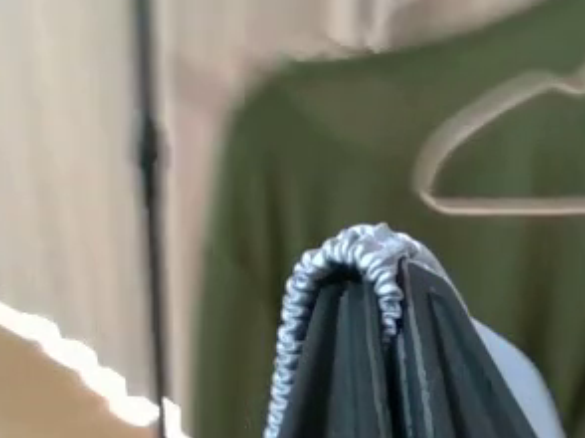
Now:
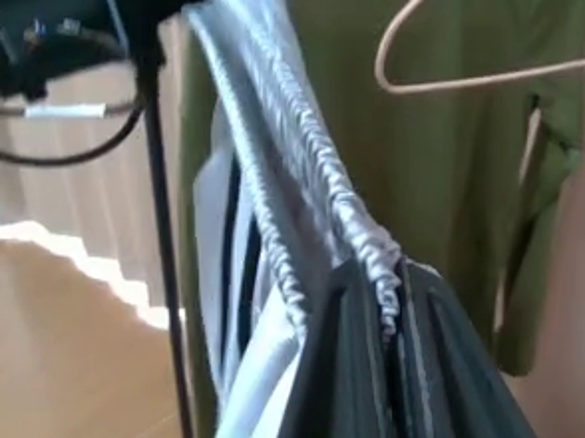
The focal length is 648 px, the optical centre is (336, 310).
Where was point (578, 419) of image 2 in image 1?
out of view
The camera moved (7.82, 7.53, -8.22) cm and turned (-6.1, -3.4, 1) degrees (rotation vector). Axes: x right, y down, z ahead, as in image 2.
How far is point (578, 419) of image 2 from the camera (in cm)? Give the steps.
Match in image 1: out of view, so can't triangulate
Depth by eye ≈ 93.1 cm
